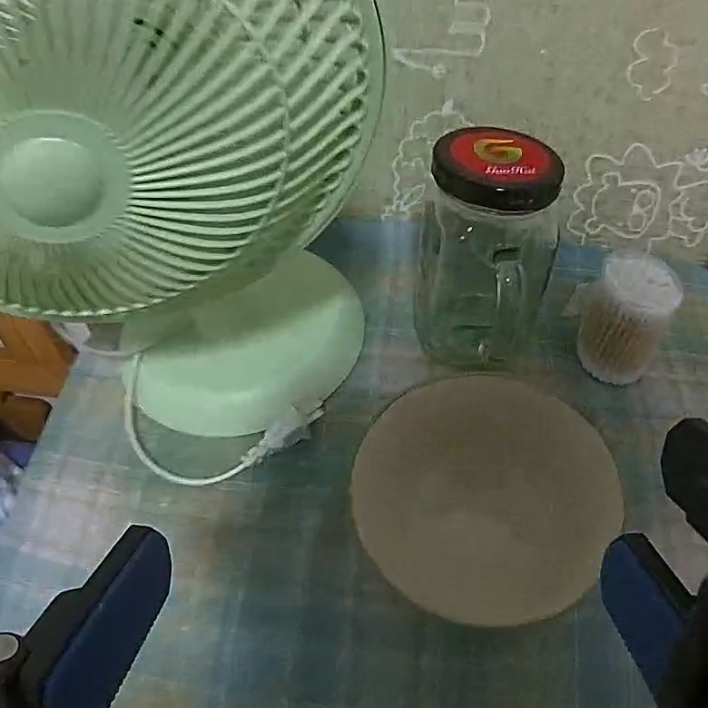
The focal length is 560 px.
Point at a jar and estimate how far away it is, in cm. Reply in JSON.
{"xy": [492, 231], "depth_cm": 27.5}
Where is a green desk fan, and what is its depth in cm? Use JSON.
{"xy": [103, 58], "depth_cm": 12.2}
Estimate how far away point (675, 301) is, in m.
0.311
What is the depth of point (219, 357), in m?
0.341
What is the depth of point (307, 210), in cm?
20.8
